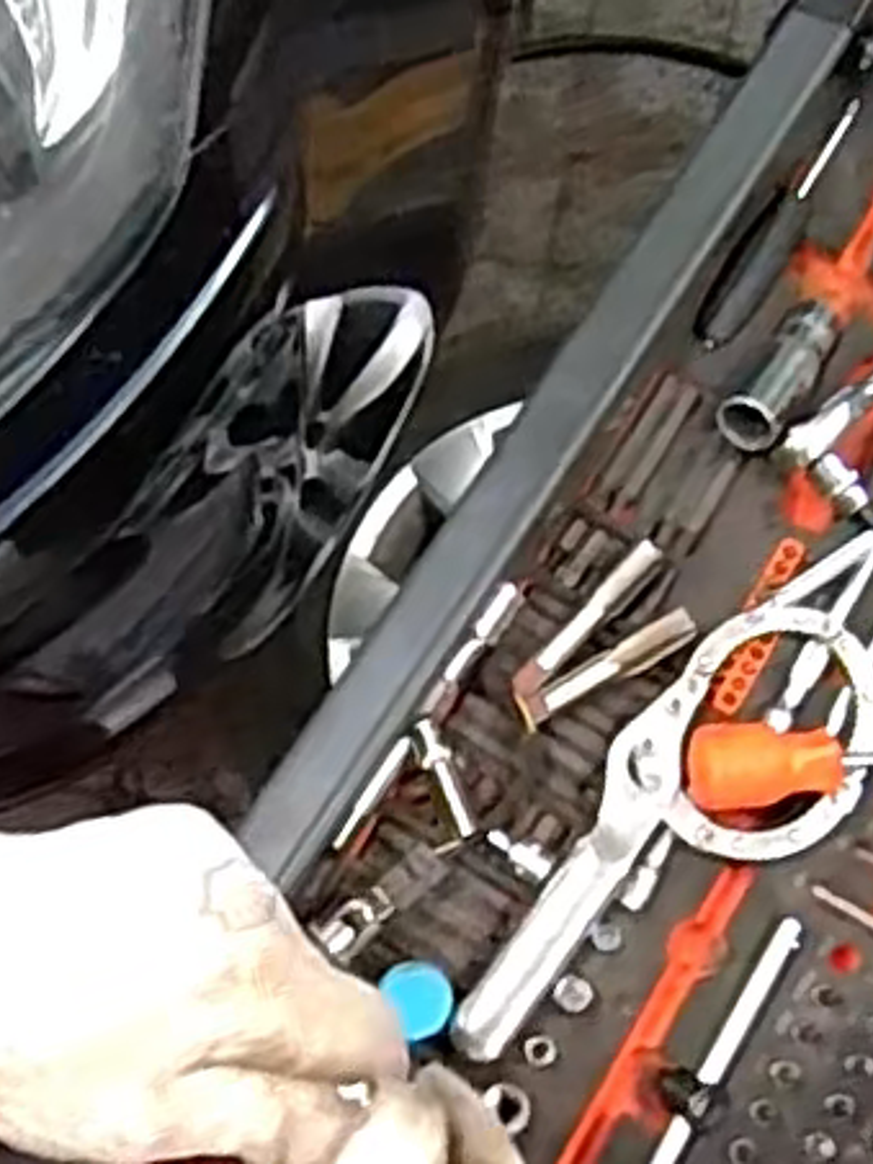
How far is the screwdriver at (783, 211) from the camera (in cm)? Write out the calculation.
Opposite edges: (861, 104), (703, 345)
Actual span parallel to the image plane ≈ 13.3 cm
Apparent span = √((861 - 703)² + (345 - 104)²) = 288 px
Focal length ≈ 1480 px
Depth = focal length · actual span / apparent span = 1480 · 13.3 / 288 = 68.3 cm
